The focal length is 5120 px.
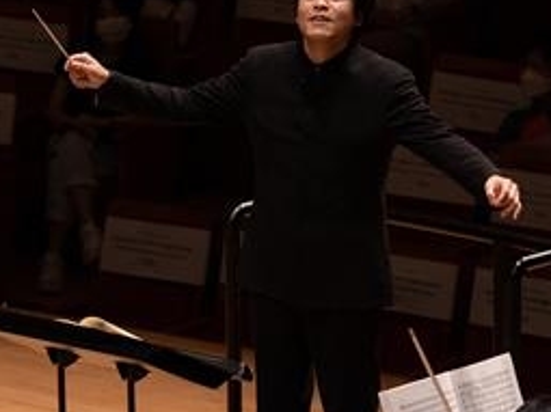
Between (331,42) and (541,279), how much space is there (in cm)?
427

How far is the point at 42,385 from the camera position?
13.7 m

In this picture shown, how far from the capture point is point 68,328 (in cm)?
906

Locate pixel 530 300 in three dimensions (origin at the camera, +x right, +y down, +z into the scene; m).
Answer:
(0.70, 0.26, 13.96)

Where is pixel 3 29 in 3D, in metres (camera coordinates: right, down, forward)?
(-0.85, -0.55, 15.91)

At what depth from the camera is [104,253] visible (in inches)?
584

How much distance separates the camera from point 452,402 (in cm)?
936

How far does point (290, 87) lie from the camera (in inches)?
386

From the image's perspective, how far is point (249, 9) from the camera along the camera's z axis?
52.4 feet

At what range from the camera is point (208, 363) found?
30.4 ft

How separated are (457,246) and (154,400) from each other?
3.88 feet

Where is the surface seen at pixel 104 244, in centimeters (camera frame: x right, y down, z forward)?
(-50, 11, 1484)

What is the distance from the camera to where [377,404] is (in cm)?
991

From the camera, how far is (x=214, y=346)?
14.5m

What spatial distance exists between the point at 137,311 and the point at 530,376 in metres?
1.39
